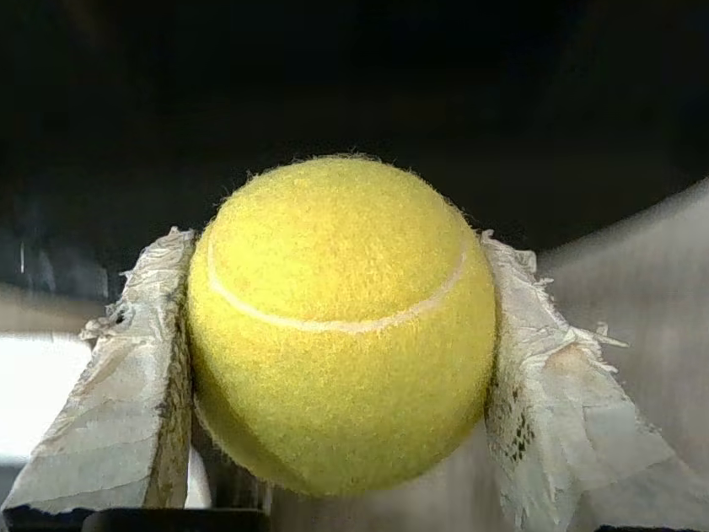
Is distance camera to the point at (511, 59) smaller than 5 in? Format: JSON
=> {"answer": false}
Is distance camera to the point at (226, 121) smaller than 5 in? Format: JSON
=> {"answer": false}
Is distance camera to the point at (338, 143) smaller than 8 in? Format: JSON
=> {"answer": false}
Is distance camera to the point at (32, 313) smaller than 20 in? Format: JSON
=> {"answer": false}
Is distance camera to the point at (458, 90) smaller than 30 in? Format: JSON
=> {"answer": true}
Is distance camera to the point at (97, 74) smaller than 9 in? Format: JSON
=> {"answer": false}
